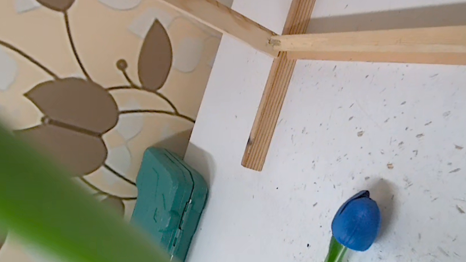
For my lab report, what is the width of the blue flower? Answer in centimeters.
~3.2 cm.

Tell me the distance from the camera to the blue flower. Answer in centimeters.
~28.2 cm.

